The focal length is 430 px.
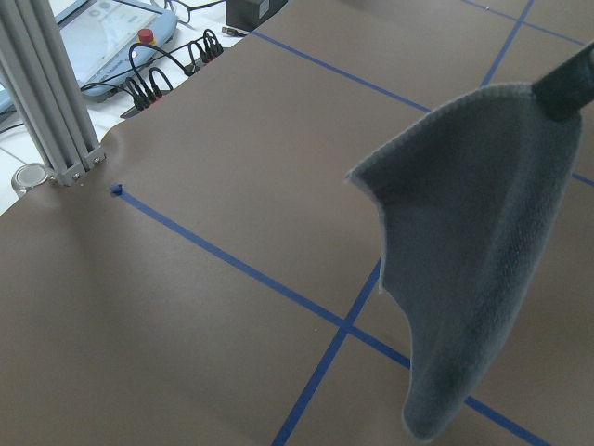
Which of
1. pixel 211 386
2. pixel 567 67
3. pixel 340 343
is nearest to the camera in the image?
pixel 567 67

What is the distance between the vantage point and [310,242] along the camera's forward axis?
0.521m

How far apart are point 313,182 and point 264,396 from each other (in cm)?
28.1

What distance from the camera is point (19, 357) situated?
411 millimetres

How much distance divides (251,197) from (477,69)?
1.652 ft

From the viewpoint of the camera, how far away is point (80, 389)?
40.0cm

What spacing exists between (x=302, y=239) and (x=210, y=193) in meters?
0.133

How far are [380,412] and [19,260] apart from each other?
0.413 meters

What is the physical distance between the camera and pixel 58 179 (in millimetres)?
522

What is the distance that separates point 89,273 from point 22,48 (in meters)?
0.229

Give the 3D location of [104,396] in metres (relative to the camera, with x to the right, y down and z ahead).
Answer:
(-0.179, 0.158, 0.399)

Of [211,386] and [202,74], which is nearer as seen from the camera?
[211,386]

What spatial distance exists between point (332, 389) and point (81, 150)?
1.311 ft

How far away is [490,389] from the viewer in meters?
0.435

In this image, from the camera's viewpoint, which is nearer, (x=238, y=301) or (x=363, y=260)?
(x=238, y=301)

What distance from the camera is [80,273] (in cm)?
46.8

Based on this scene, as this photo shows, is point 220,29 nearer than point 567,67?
No

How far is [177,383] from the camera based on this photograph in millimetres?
411

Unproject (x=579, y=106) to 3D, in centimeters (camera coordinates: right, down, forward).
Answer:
(13.4, -5.7, 20.4)

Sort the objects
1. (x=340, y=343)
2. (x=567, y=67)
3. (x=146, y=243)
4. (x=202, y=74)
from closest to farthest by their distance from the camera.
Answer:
(x=567, y=67), (x=340, y=343), (x=146, y=243), (x=202, y=74)

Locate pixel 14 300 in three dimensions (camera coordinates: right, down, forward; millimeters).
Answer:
(-292, 77, 444)

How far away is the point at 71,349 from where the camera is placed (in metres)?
0.420

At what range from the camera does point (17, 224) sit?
49.6cm
